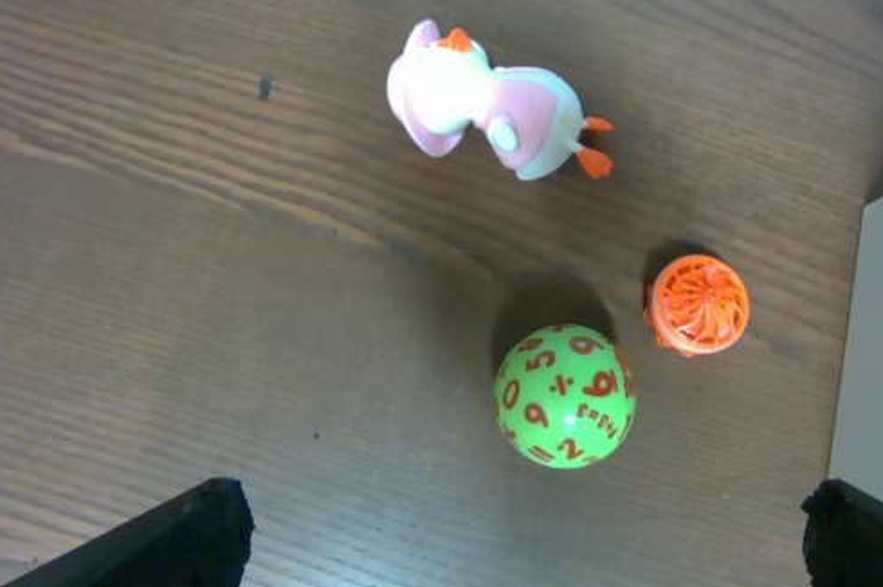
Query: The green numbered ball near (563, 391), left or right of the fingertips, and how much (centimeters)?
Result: right: 1.9
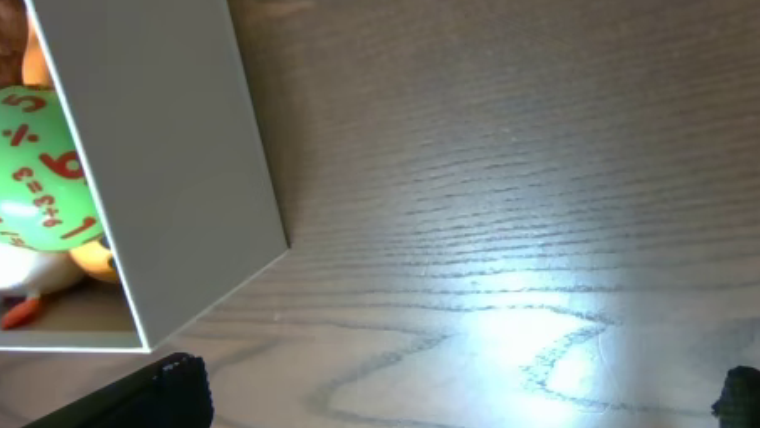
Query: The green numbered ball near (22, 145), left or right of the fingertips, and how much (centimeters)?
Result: left: 16.3
